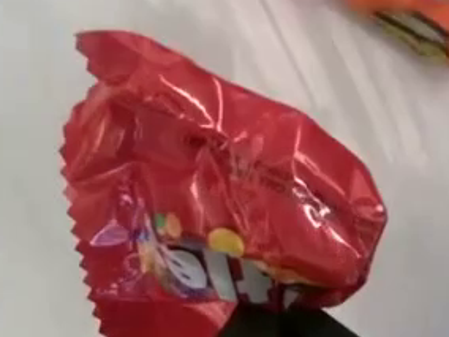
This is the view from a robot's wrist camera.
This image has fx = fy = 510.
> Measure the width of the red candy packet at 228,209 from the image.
Approx. 4.7 centimeters
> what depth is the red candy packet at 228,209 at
Approx. 8.3 centimeters
